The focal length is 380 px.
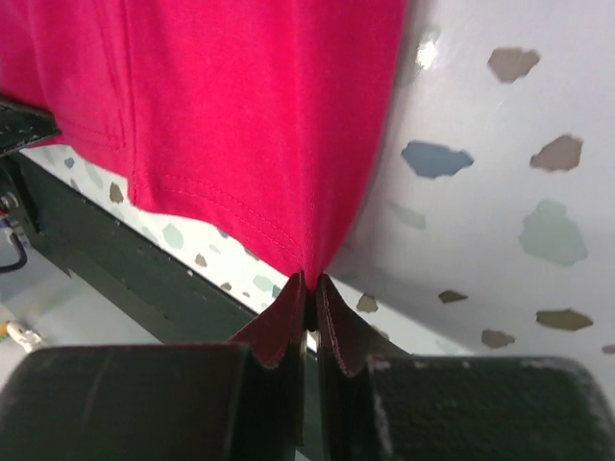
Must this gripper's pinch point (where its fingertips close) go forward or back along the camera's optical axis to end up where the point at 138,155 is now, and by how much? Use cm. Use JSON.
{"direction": "forward", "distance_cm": 2.1}

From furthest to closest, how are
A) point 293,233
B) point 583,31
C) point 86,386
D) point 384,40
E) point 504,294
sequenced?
point 293,233 → point 504,294 → point 384,40 → point 583,31 → point 86,386

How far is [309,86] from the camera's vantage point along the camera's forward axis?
107 mm

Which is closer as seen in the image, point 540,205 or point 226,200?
point 540,205

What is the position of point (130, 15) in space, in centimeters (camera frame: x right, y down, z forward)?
(-6.7, -8.0, 13.5)

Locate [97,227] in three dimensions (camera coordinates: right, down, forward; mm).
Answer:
(-155, -7, 266)

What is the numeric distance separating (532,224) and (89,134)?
20.9 centimetres

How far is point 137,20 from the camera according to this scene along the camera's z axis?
0.135m

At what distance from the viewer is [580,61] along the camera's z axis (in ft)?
0.255

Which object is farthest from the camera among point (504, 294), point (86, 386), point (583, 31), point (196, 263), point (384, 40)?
point (196, 263)

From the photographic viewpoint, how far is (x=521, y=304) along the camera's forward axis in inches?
4.53

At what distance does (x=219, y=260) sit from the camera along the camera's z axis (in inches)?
7.93

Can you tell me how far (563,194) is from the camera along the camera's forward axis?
0.304 ft

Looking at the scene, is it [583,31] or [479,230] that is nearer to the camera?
[583,31]

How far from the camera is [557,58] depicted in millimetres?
80

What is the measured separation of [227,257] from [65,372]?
0.165m

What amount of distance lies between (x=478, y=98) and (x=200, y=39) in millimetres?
93

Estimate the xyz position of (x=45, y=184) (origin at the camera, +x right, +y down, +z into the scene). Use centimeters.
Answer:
(-20.4, -3.9, 28.2)

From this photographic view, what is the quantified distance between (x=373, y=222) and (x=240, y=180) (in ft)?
0.187

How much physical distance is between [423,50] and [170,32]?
0.092 meters

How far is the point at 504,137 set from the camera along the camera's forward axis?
0.094m

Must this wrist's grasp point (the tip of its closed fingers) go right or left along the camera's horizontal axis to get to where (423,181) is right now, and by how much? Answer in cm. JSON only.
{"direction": "right", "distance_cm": 3.4}

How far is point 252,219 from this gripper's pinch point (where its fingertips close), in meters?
0.037

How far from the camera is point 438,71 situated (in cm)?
9.4

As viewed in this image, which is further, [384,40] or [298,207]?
[298,207]

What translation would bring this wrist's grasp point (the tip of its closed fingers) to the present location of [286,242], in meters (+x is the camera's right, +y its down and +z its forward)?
(-0.010, -0.015, 0.005)

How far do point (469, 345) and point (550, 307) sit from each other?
0.034 m
